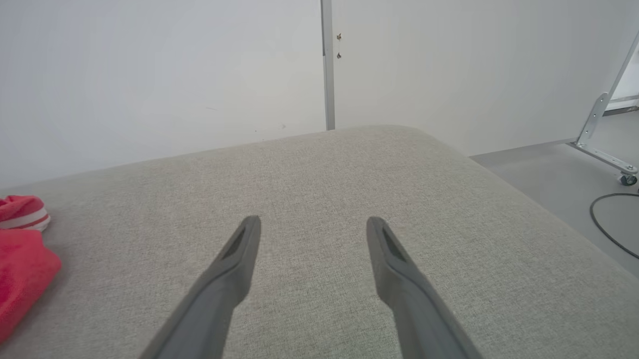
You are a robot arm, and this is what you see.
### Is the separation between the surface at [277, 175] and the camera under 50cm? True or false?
True

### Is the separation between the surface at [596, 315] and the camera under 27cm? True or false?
True

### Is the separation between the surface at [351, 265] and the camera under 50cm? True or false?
True

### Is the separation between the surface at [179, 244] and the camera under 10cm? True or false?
False

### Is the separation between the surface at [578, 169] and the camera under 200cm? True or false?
True

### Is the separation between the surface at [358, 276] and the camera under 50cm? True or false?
True

